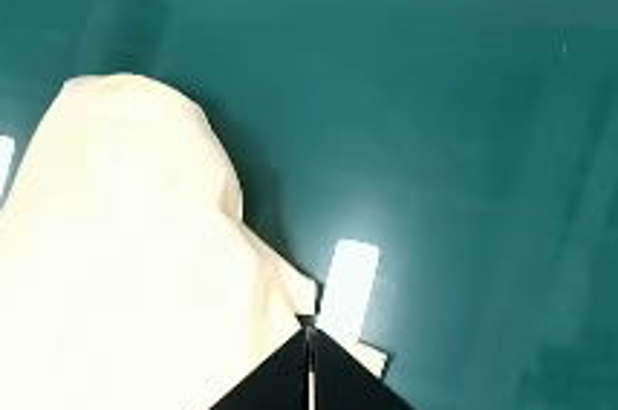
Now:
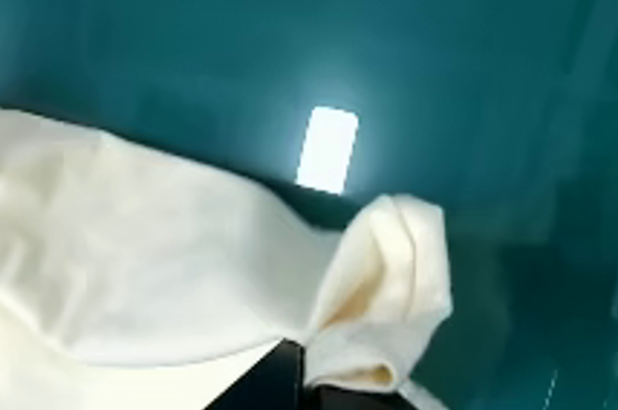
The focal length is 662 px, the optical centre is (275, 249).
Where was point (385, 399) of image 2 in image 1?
on the gripper
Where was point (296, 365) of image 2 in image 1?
on the gripper
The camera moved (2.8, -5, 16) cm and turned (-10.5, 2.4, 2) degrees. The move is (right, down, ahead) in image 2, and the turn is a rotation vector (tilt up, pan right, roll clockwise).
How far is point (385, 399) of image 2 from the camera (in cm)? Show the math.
Match in image 1: it moves with the camera, so can't triangulate
Estimated depth ≈ 12.7 cm
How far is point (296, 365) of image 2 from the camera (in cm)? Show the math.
Match in image 1: it moves with the camera, so can't triangulate
Estimated depth ≈ 14.4 cm
